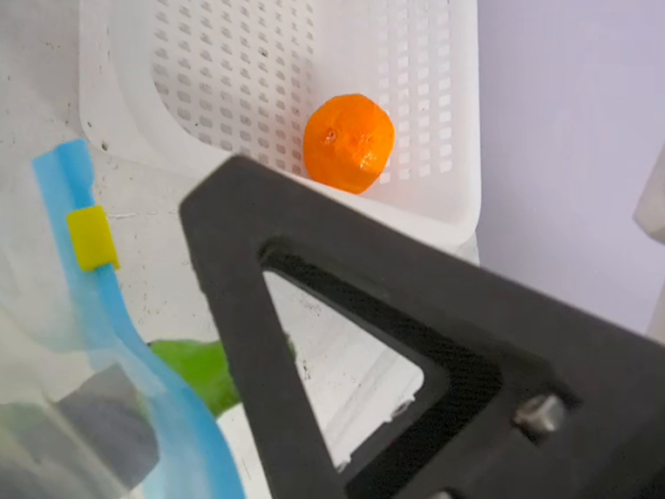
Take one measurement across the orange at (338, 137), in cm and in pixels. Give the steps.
Real size ≈ 5.9 cm
Edges: (306, 126), (390, 156)
Size in the image = √((390 − 306)² + (156 − 126)²) = 89 px
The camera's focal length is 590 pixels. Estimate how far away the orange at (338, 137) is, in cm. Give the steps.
Distance = focal length × real size / size in the image = 590 × 5.9 / 89 = 39.1 cm
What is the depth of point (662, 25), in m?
0.53
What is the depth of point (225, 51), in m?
0.36
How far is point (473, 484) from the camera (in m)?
0.09
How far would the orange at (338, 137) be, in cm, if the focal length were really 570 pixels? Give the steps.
Distance = focal length × real size / size in the image = 570 × 5.9 / 89 = 37.8 cm
